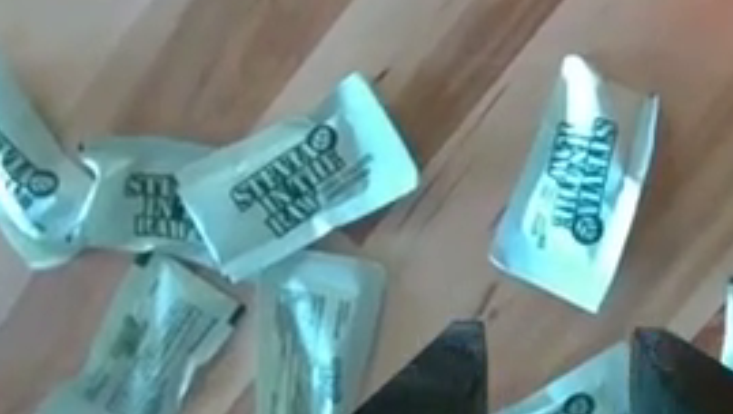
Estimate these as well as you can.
Question: Say whether the spot at 213,358 is located less than 10 centimeters from the camera that shot this.
A) No
B) Yes
Answer: A) No

Question: What depth would a depth sensor at the camera report for the spot at 369,175?
A) 5.3 centimeters
B) 53.3 centimeters
C) 11.4 centimeters
D) 24.7 centimeters
Answer: D) 24.7 centimeters

Question: Range to the spot at 107,257?
A) 26.7 centimeters
B) 51.6 centimeters
Answer: A) 26.7 centimeters

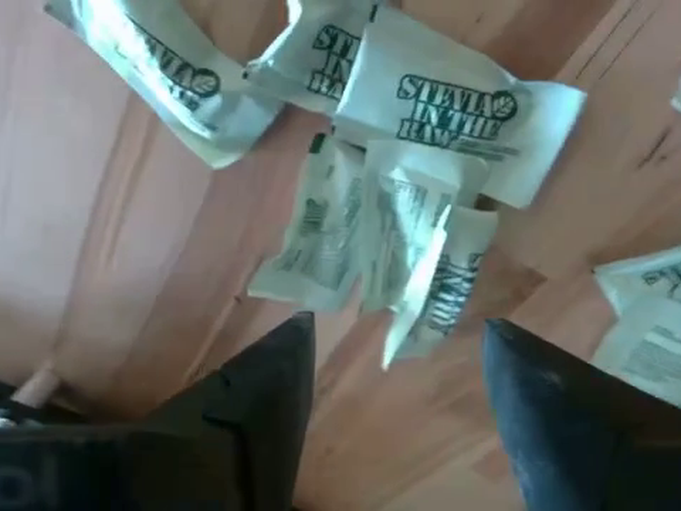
Question: Say whether the spot at 538,102 is located less than 6 centimeters from the camera that shot this.
A) No
B) Yes
Answer: A) No

Question: What depth would a depth sensor at the camera report for the spot at 200,253?
A) 35.1 centimeters
B) 16.6 centimeters
Answer: B) 16.6 centimeters

Question: Range to the spot at 571,87?
A) 25.8 centimeters
B) 12.1 centimeters
C) 55.1 centimeters
Answer: B) 12.1 centimeters

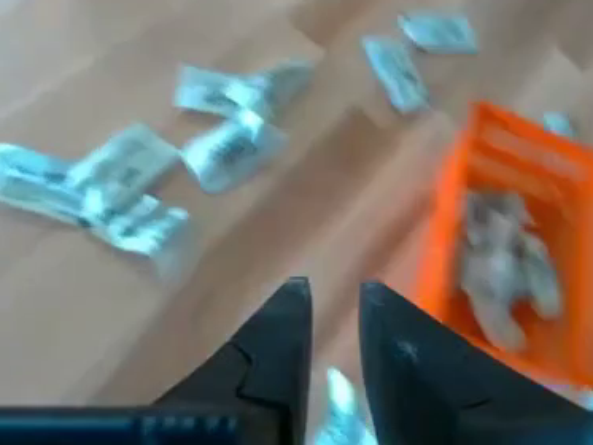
Question: Say whether the spot at 530,3 is located less than 20 centimeters from the camera that shot this.
A) Yes
B) No
Answer: B) No

Question: What depth would a depth sensor at the camera report for the spot at 210,399?
A) 6.0 centimeters
B) 9.6 centimeters
Answer: A) 6.0 centimeters

Question: Range to the spot at 547,304?
A) 59.8 centimeters
B) 110.7 centimeters
C) 32.3 centimeters
Answer: C) 32.3 centimeters

